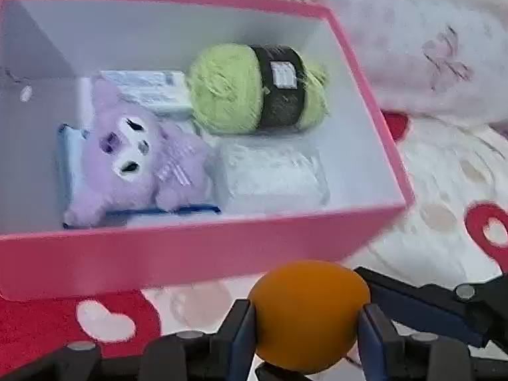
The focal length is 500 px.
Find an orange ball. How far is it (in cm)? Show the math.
Pixel: (308, 315)
Edges: (284, 369), (322, 262)
Size in the image = sqrt((322 - 284)**2 + (369 - 262)**2) = 114 px
Physical size ~ 3.6 cm
Depth = focal length * physical size / size in the image = 500 * 3.6 / 114 = 15.8 cm
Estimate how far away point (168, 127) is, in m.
0.359
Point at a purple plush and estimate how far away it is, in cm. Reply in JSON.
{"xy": [132, 152], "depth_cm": 32.6}
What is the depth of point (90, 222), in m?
0.315
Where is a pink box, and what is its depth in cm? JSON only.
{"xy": [192, 248], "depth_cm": 29.8}
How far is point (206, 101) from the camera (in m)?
0.401
